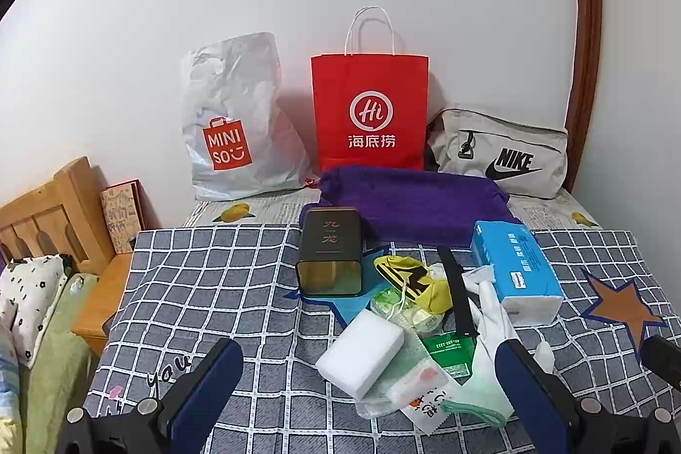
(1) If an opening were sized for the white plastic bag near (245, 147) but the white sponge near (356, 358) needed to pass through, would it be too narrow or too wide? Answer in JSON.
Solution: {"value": "too wide"}
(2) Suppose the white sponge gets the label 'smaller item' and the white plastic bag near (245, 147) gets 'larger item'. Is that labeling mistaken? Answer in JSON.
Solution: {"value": "no"}
